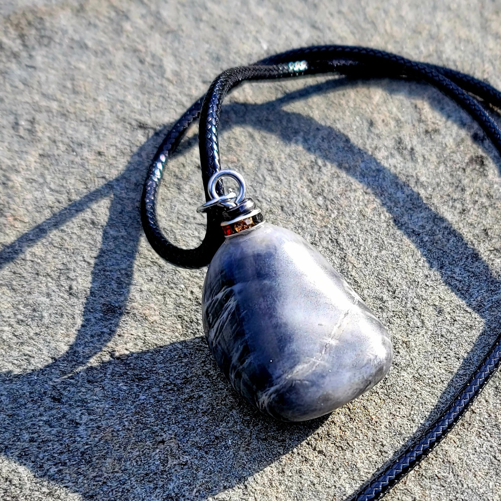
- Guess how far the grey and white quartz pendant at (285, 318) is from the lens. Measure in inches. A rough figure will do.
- It's roughly 5 in from the lens.
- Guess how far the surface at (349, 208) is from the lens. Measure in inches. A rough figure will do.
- It's roughly 6 in from the lens.
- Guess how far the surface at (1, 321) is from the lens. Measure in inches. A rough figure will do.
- It's roughly 5 in from the lens.
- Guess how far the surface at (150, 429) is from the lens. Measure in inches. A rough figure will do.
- It's roughly 5 in from the lens.
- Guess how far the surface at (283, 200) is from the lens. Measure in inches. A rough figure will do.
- It's roughly 6 in from the lens.
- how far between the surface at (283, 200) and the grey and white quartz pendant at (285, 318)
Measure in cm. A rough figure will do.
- Around 4 cm, point to point.
